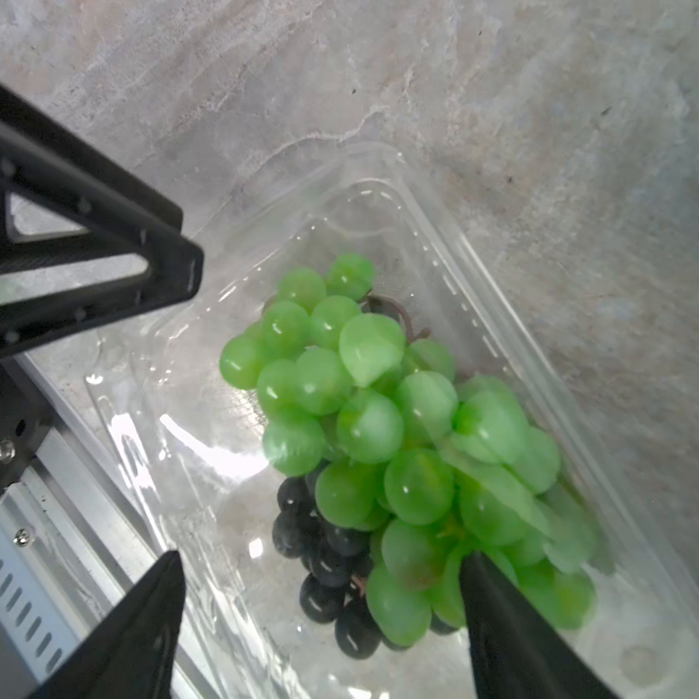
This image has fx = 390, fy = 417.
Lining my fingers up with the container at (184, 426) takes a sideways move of 8.9 centimeters to the left.
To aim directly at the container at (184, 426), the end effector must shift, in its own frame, down.
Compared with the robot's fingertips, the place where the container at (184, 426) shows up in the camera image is higher.
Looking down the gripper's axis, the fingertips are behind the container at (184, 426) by 11.9 centimeters.
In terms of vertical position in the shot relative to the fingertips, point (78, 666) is further down.
